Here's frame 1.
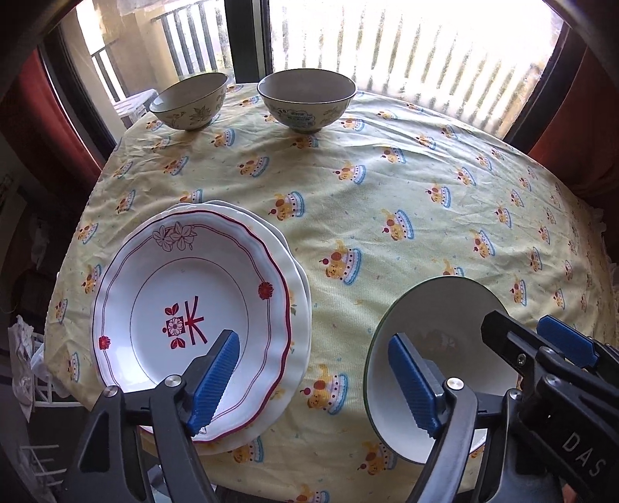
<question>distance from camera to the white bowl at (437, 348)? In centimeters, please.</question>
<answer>14.5 cm.</answer>
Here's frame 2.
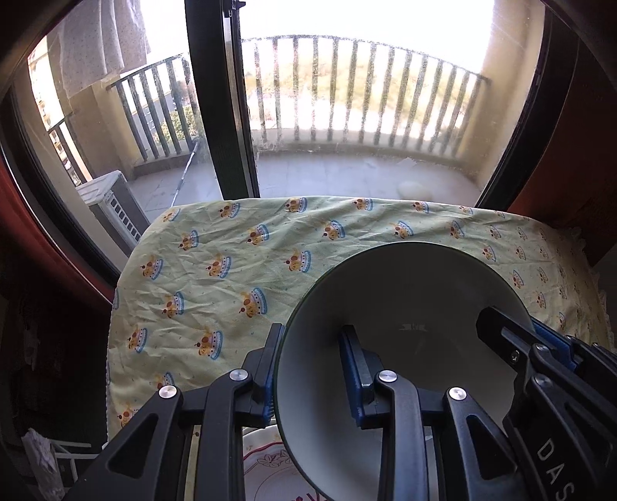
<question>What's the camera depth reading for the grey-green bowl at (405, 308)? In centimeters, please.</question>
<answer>11.1 cm.</answer>
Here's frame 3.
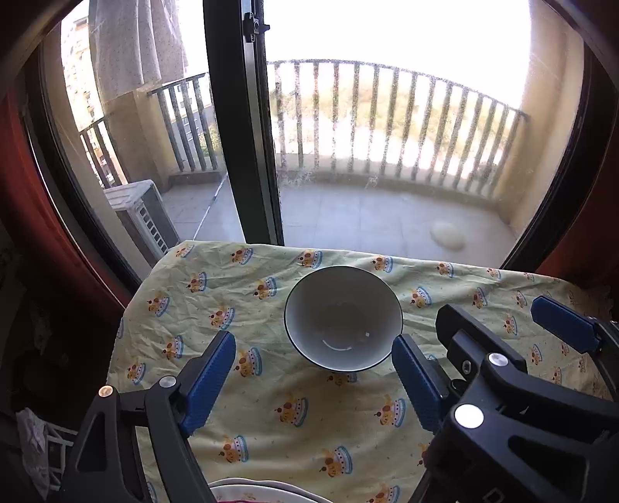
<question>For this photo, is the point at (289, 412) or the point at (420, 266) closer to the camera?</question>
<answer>The point at (289, 412).</answer>
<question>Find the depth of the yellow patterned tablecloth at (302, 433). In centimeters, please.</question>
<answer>22.4 cm.</answer>
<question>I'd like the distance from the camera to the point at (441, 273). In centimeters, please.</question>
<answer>36.5 cm.</answer>
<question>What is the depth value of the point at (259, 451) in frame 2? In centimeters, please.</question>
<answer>16.2 cm.</answer>
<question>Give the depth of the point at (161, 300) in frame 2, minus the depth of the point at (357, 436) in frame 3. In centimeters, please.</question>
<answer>7.0 cm.</answer>
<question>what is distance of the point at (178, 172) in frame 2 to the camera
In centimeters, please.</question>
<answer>171.2 cm.</answer>
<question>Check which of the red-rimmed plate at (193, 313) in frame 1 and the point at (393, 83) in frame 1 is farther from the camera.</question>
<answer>The point at (393, 83) in frame 1.</answer>
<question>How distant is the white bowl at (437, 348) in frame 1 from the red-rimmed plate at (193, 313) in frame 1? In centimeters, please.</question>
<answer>18.6 cm.</answer>
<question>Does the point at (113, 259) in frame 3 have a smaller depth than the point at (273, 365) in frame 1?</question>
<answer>No.</answer>
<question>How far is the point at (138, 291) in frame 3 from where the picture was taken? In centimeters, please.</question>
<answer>31.9 cm.</answer>
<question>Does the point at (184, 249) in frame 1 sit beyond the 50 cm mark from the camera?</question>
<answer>No.</answer>
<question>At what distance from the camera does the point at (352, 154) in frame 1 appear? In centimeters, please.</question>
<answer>27.4 cm.</answer>
